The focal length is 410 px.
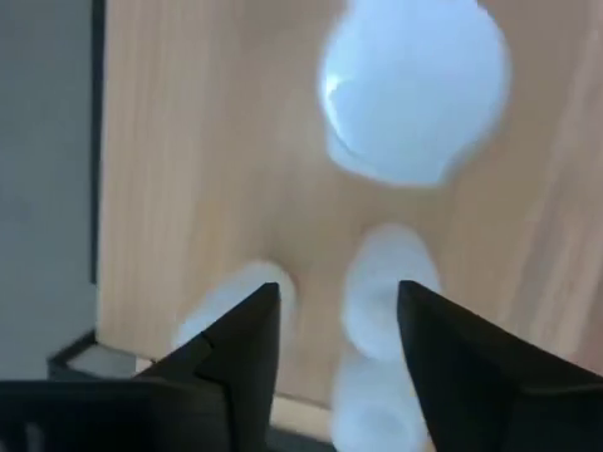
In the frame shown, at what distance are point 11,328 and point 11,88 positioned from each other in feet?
2.60

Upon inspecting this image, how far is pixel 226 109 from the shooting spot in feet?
0.59

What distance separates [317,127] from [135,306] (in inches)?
5.25

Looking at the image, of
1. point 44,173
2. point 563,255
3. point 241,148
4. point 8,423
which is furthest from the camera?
point 44,173

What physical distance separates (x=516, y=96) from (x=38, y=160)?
133.9cm

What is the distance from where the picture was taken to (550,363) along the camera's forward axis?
0.06 metres

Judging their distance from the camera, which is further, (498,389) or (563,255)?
(563,255)

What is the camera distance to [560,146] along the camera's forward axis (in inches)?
11.38

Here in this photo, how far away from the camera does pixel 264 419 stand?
8.3 centimetres

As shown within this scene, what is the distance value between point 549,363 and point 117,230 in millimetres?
195

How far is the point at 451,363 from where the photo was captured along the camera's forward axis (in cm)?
7.5

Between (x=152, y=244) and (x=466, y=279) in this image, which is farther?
(x=466, y=279)

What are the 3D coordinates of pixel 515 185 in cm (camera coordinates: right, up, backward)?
(15.8, 3.0, -30.0)

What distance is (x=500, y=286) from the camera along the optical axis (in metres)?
0.32

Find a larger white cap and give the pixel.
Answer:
(416, 82)

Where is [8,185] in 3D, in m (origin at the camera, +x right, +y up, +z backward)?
(-0.924, 0.129, -1.267)

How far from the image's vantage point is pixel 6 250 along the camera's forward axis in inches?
51.88

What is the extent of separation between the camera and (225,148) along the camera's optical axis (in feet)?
0.61
